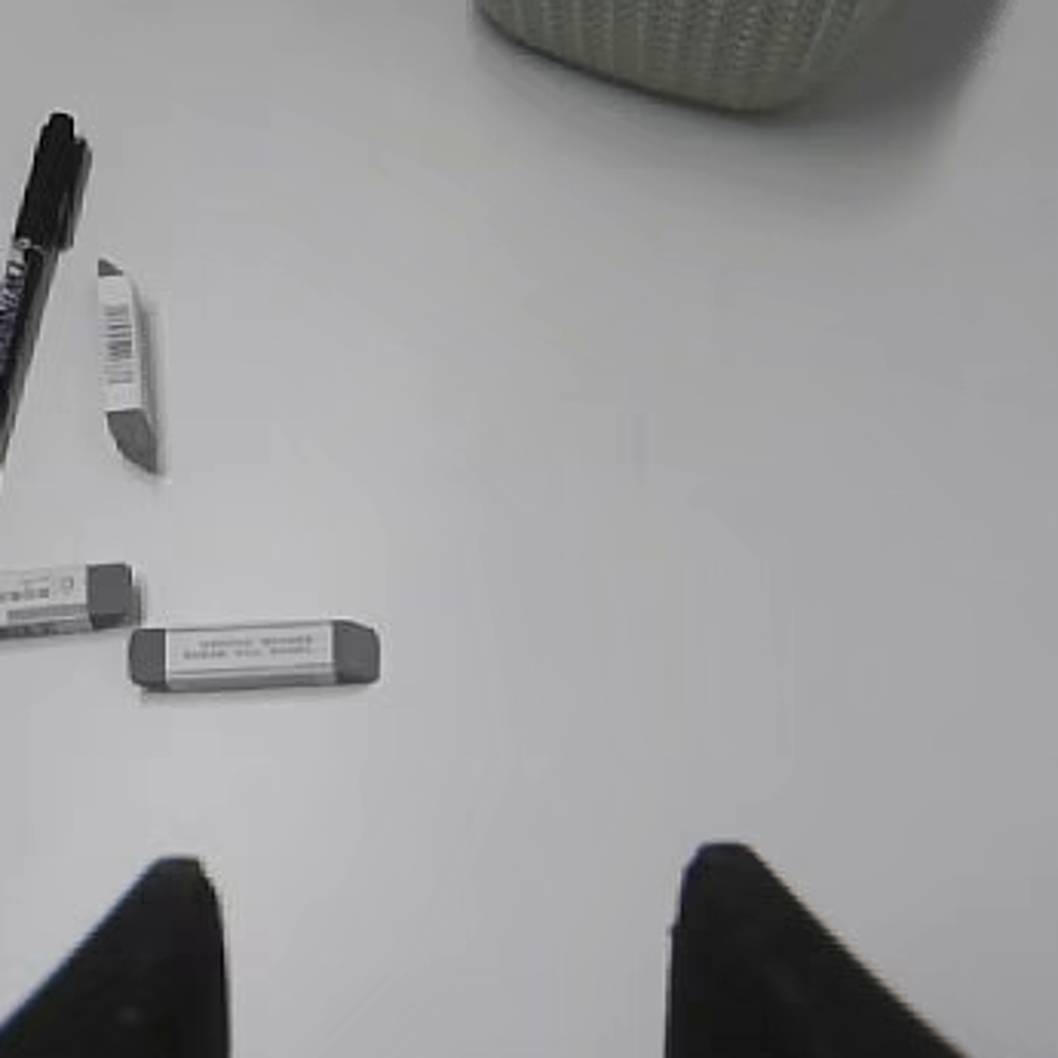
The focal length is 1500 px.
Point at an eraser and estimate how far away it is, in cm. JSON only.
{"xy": [271, 654], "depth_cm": 39.2}
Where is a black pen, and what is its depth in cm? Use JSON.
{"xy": [47, 210], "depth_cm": 44.5}
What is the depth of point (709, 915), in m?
0.11
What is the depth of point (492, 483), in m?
0.42
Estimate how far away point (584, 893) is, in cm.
37.8
